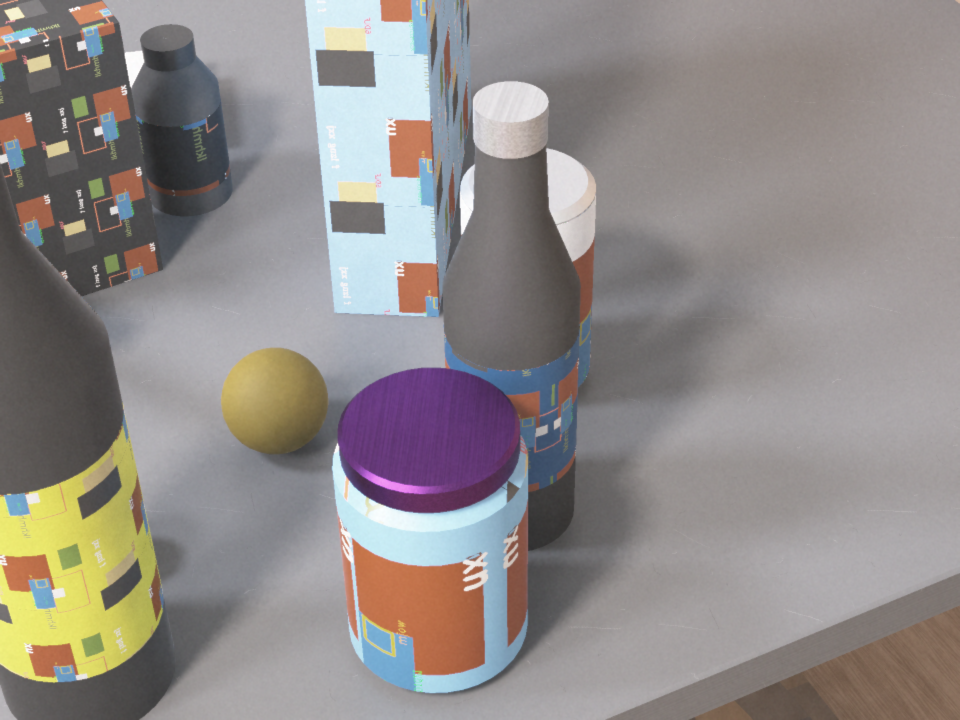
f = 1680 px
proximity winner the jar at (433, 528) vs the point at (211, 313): jar at (433, 528)
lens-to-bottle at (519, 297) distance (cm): 69.8
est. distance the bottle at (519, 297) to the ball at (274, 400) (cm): 16.8
